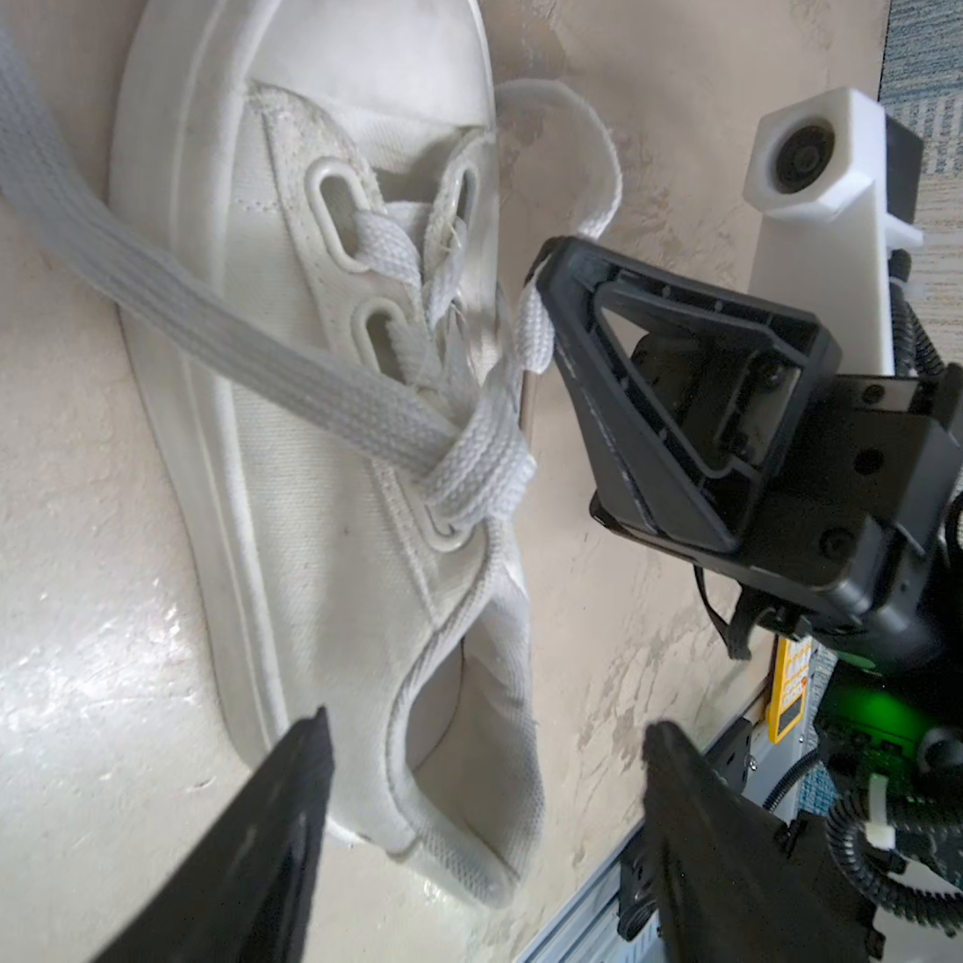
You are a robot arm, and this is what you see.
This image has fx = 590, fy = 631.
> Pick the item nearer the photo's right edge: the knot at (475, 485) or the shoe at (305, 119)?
the knot
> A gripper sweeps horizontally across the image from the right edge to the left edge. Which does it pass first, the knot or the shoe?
the knot
